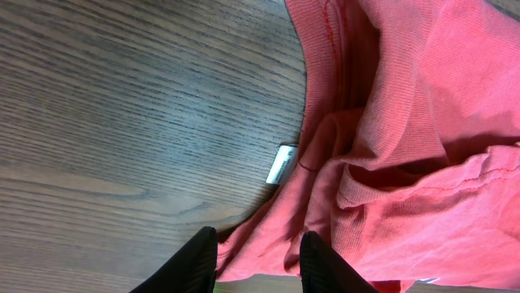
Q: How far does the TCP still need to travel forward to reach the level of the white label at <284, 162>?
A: Roughly 6.9 centimetres ahead of the tips.
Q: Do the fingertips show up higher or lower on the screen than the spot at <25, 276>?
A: In the camera image, the fingertips appear higher than the spot at <25, 276>.
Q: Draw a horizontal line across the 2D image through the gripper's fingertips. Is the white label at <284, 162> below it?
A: No.
